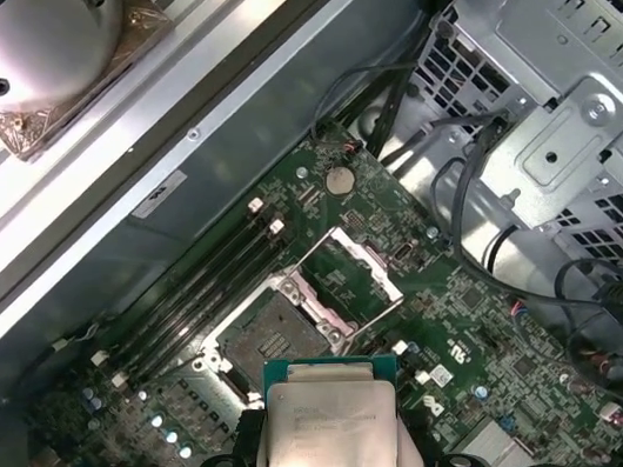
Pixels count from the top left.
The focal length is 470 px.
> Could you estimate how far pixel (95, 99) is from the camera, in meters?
0.364 m
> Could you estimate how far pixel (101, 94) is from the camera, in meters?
0.364 m
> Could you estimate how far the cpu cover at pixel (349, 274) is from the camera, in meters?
0.326 m
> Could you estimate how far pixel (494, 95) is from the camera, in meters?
0.283 m
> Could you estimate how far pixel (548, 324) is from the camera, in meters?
0.333 m
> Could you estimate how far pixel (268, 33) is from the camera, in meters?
0.187 m
